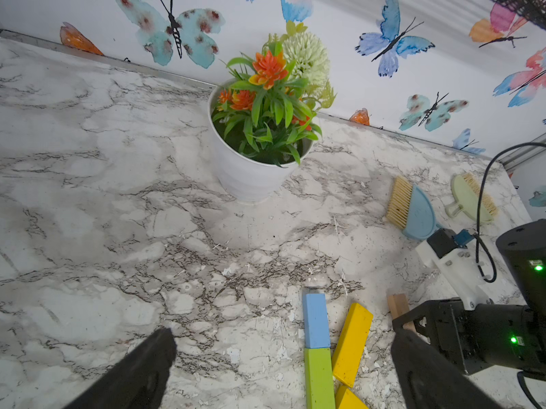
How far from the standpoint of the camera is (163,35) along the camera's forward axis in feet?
1.27

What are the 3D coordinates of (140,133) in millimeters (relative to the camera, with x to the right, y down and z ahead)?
(-195, -98, 349)

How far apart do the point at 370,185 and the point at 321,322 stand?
265 mm

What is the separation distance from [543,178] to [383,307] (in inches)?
25.29

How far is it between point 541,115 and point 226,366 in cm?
84.7

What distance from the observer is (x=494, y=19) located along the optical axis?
1.227 feet

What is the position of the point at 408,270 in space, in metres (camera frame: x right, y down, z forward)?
(0.233, 0.105, 0.382)

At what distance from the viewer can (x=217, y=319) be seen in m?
0.27

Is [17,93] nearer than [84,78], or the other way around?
[17,93]

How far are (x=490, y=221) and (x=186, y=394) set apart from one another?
2.125 feet

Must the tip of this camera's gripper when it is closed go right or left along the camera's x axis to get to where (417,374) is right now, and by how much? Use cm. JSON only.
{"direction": "right", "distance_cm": 4.4}

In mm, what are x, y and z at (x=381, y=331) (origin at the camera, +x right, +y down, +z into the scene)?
(159, 173, 324)

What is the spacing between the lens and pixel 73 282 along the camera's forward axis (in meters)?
0.25

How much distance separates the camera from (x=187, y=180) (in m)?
0.34

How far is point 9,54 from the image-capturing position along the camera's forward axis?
347 mm

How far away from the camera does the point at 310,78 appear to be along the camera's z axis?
25.4 cm

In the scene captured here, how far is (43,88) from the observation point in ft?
1.11

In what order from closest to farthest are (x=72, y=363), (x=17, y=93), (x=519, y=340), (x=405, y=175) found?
(x=519, y=340) < (x=72, y=363) < (x=17, y=93) < (x=405, y=175)

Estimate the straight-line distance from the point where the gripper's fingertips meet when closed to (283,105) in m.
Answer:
0.17

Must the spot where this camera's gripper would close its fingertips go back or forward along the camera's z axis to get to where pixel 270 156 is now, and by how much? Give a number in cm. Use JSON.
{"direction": "forward", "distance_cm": 15.1}

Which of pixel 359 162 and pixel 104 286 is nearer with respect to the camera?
pixel 104 286

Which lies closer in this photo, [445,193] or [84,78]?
[84,78]

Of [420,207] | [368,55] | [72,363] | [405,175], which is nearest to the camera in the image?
[72,363]

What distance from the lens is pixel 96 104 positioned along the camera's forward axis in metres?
0.35

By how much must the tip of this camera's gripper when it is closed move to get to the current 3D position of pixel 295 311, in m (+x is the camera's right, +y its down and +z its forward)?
(0.026, 0.082, 0.208)

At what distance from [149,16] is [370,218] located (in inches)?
18.54

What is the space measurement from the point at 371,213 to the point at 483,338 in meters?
0.23
